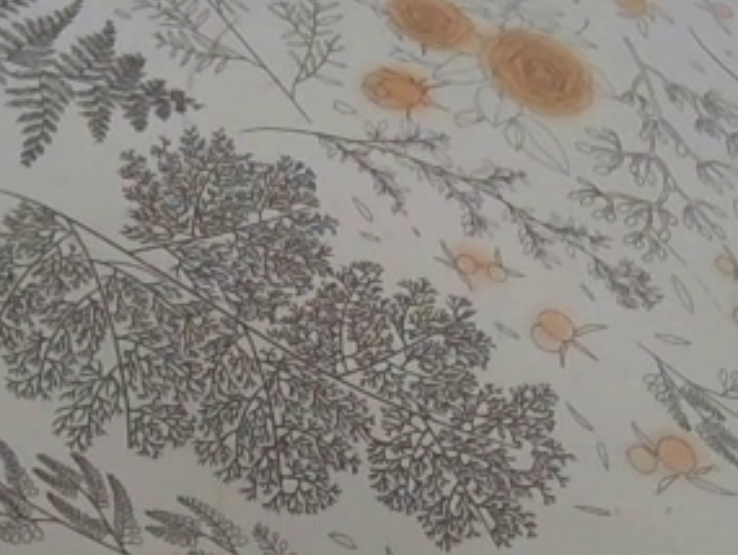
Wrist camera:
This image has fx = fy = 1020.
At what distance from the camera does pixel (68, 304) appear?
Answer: I'd estimate 24.9 centimeters.
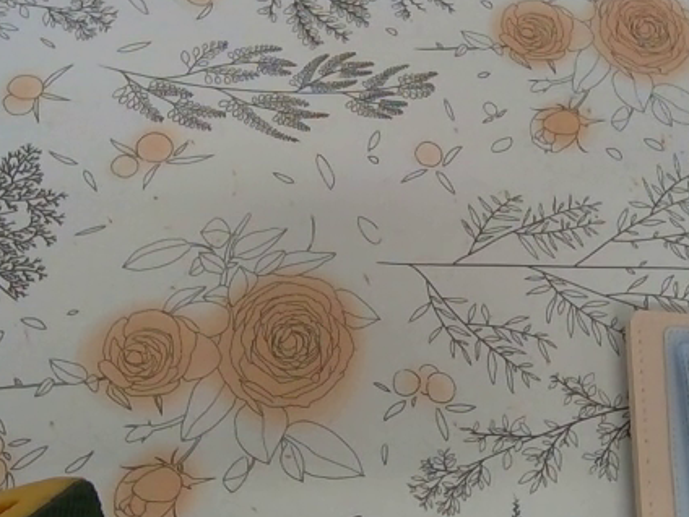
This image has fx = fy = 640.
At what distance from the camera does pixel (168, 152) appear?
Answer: I'd estimate 21.4 centimeters.
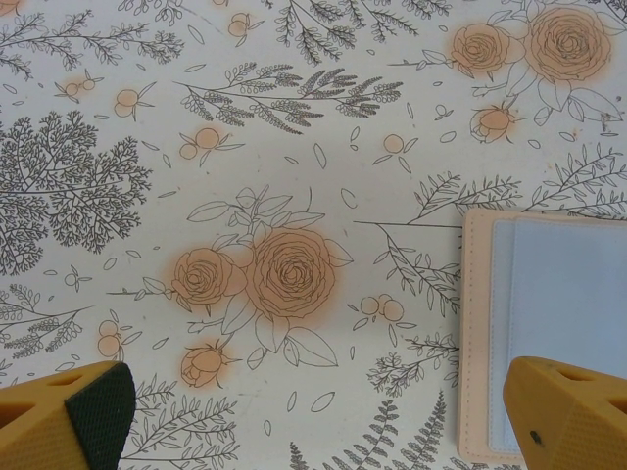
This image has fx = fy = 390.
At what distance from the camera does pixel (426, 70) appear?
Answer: I'd estimate 18.8 centimeters.
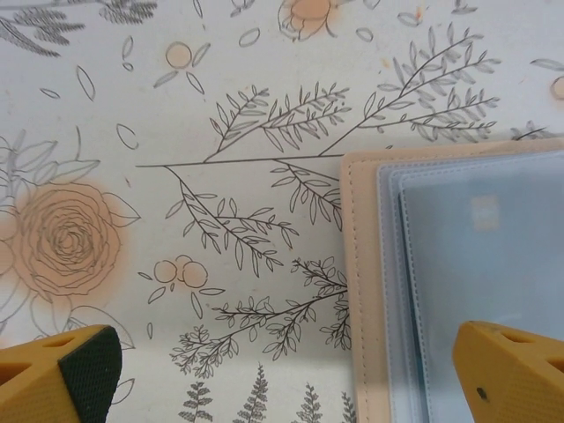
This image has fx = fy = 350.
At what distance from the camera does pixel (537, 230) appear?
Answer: I'd estimate 11.4 centimeters.
